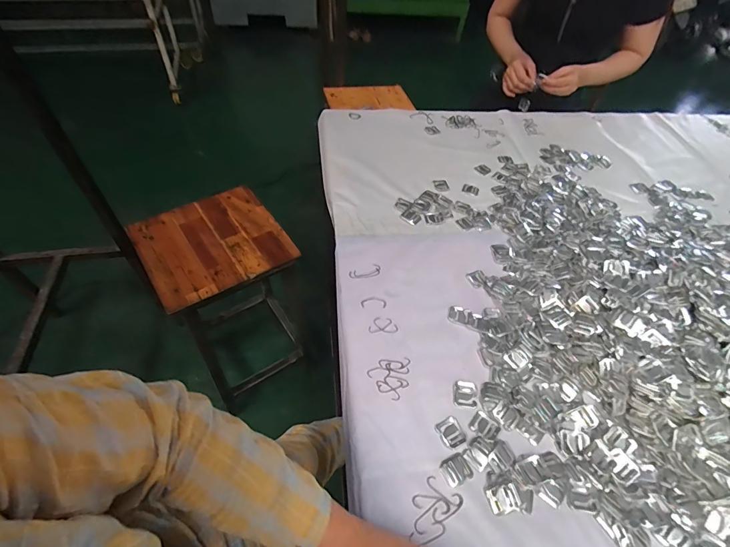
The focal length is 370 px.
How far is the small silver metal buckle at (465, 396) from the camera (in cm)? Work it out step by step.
Edge pixels: (465, 381), (465, 407)
Real span ≈ 3.6 cm
Span in pixels = 407 − 381 = 26 px
Distance from the camera = focal length × real span ÷ span in pixels = 370 × 3.6 ÷ 26 = 51.2 cm
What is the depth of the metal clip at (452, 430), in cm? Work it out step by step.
Edge pixels: (443, 420), (458, 446)
Real span ≈ 3.9 cm
Span in pixels = √((458 − 443)² + (446 − 420)²) = 30 px
Distance from the camera = focal length × real span ÷ span in pixels = 370 × 3.9 ÷ 30 = 48.1 cm
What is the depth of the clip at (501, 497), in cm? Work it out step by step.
Edge pixels: (488, 503), (519, 495)
Real span ≈ 3.7 cm
Span in pixels = √((519 − 488)² + (503 − 495)²) = 32 px
Distance from the camera = focal length × real span ÷ span in pixels = 370 × 3.7 ÷ 32 = 42.8 cm
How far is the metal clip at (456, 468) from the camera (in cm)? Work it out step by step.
Edge pixels: (447, 458), (462, 484)
Real span ≈ 3.7 cm
Span in pixels = √((462 − 447)² + (484 − 458)²) = 30 px
Distance from the camera = focal length × real span ÷ span in pixels = 370 × 3.7 ÷ 30 = 45.6 cm
